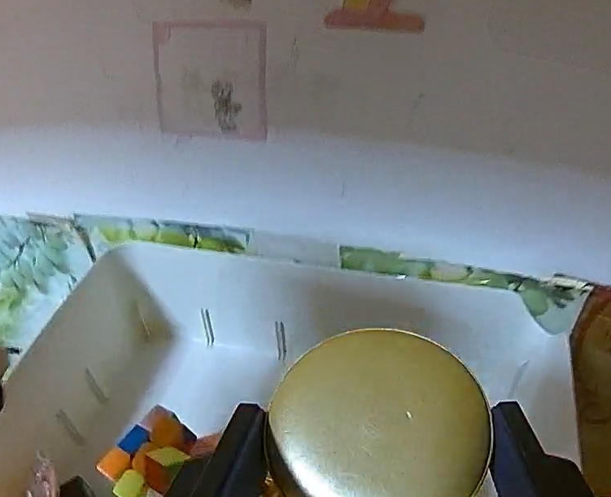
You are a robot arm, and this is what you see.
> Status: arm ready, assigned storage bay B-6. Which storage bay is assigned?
Bay B-6
> Need depth of point (594,7) from the camera. [mm]
approx. 188 mm
> Tell me the distance from the camera to the spot seen at (146,454). [mm]
approx. 233 mm
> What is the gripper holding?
It is holding a round object with a smooth gold top.
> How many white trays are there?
One white tray
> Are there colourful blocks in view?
Yes, there are
